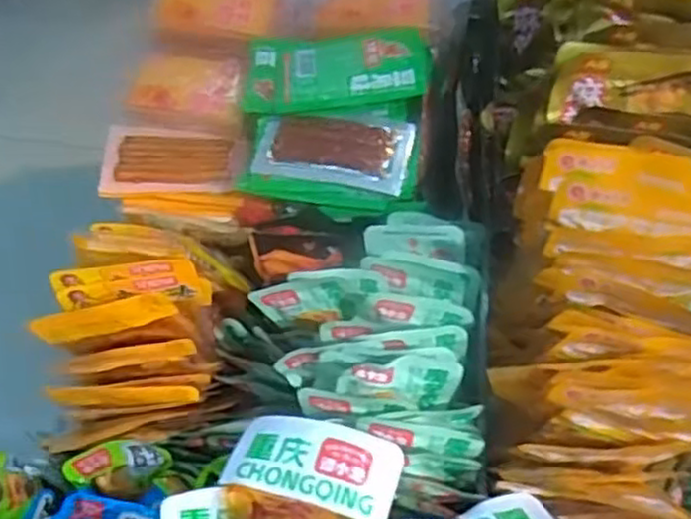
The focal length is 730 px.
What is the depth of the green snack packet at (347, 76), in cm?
57.1
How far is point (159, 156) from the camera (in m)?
0.59
